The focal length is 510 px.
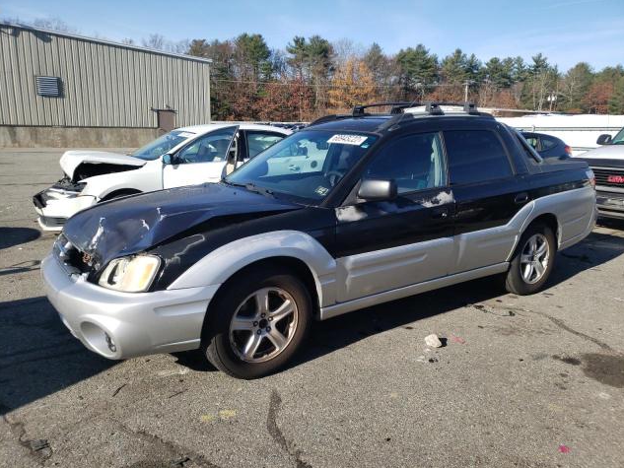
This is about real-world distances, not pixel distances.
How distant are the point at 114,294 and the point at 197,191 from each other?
4.62 ft

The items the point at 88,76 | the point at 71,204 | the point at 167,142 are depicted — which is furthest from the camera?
the point at 88,76

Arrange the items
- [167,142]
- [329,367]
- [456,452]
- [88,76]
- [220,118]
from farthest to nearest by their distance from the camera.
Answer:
[220,118], [88,76], [167,142], [329,367], [456,452]

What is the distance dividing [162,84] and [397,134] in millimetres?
33275

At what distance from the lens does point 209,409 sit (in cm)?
314

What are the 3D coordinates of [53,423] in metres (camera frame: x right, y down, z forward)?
(-1.50, 1.10, 2.96)

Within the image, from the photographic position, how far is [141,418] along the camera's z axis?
9.96 ft

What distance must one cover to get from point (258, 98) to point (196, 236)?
199 feet

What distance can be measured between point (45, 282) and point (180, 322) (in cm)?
119

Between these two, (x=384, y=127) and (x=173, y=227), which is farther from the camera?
(x=384, y=127)

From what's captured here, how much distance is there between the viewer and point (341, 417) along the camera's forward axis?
3.10 meters

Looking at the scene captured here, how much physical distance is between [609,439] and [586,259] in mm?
4648

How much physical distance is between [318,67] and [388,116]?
64296 mm

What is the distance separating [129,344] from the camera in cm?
303

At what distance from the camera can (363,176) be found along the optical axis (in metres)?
3.98

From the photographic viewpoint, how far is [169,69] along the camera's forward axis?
34582 mm

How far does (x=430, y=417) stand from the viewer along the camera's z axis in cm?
312

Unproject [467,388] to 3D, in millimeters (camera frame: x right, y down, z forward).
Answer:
(1058, 1051, 3469)

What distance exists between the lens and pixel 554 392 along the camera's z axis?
136 inches

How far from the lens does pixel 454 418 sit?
311 cm

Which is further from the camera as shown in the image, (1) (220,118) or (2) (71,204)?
(1) (220,118)

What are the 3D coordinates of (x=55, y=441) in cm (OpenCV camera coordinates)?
(-140, 113, 279)

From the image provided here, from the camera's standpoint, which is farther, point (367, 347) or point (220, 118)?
point (220, 118)
